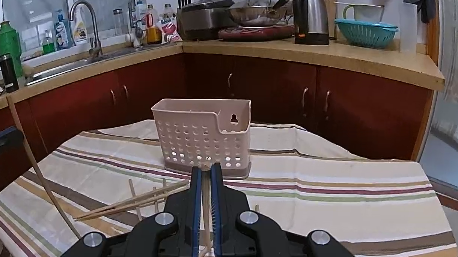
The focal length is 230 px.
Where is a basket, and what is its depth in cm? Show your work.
Position in the image: (202, 139)
Opposite edges: (158, 138), (250, 138)
Size in pixels = 250 - 158 = 92 px
Actual size ≈ 18.5 cm
Distance from the camera = focal length * actual size / size in pixels = 230 * 18.5 / 92 = 46.2 cm
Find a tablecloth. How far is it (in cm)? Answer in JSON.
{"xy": [317, 200], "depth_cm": 35.7}
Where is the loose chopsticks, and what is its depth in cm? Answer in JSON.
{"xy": [129, 202], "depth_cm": 40.5}
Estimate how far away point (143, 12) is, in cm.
139.4
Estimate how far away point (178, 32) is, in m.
1.383
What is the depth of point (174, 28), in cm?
137.3
